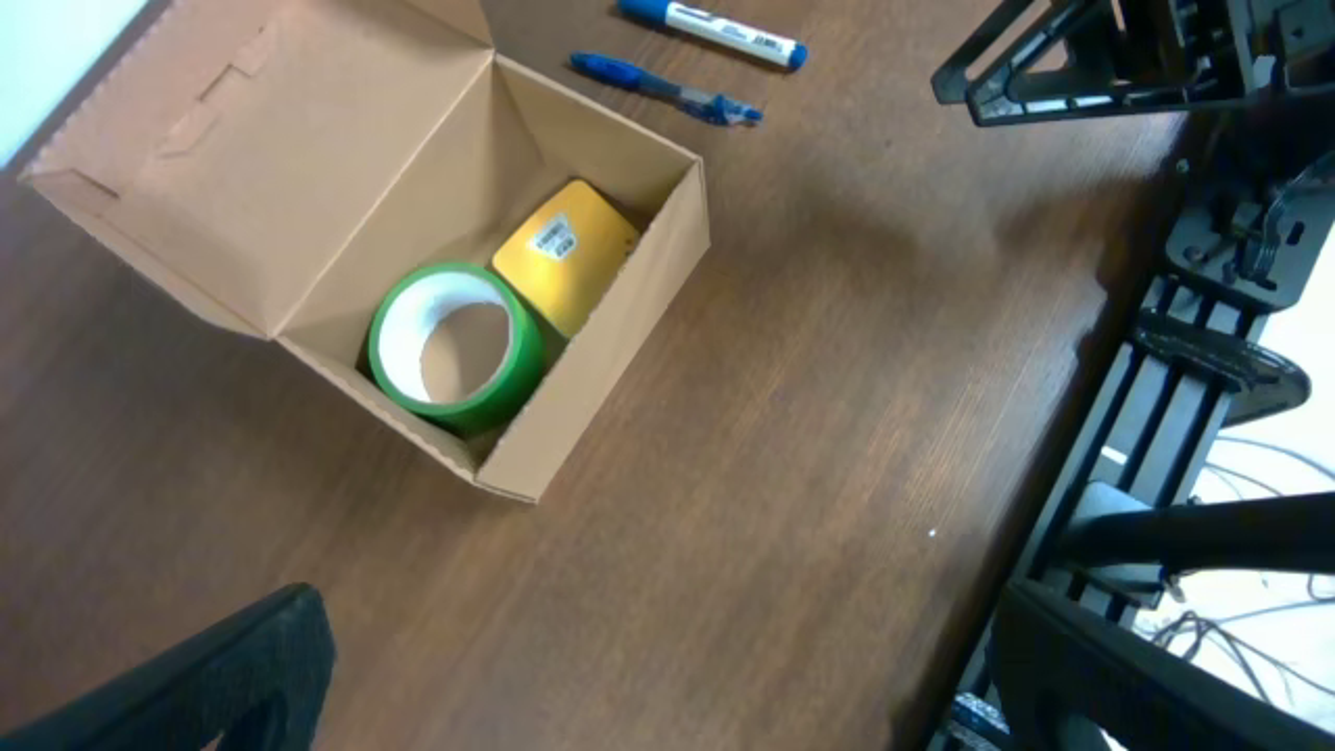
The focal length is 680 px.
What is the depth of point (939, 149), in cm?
43.0
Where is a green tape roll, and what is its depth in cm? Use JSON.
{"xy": [443, 288], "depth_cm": 40.4}
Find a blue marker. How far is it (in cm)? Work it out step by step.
Position in the image: (720, 111)
Edges: (572, 60), (758, 122)
Size in the image = √((758 − 572)² + (122 − 60)²) = 196 px
True size ≈ 13.9 cm
Depth = focal length × true size ÷ size in the image = 680 × 13.9 ÷ 196 = 48.2 cm
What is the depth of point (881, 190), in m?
0.43
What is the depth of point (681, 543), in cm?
38.5
